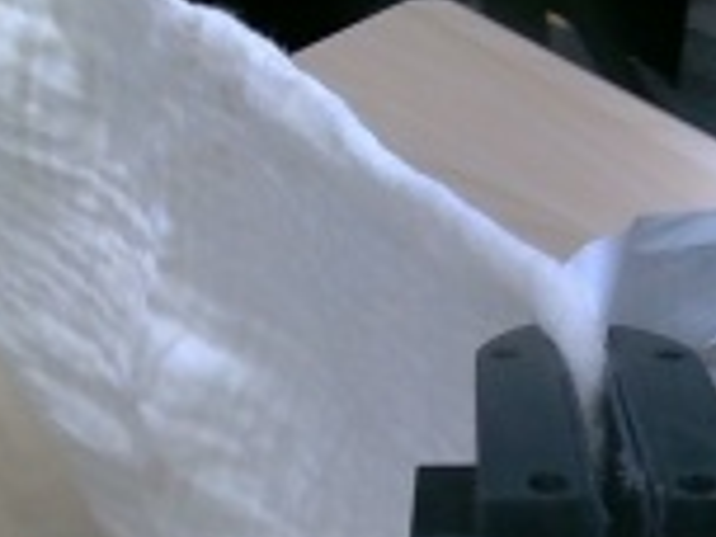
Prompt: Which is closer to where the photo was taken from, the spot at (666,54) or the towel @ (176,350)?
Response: towel @ (176,350)

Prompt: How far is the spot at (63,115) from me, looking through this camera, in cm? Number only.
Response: 18.7

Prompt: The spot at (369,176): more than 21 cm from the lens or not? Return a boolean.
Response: False

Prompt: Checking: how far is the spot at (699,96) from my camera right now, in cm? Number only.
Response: 158.7

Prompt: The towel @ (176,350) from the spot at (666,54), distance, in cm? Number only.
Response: 137.4

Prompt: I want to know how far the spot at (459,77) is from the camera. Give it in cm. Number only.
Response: 59.8

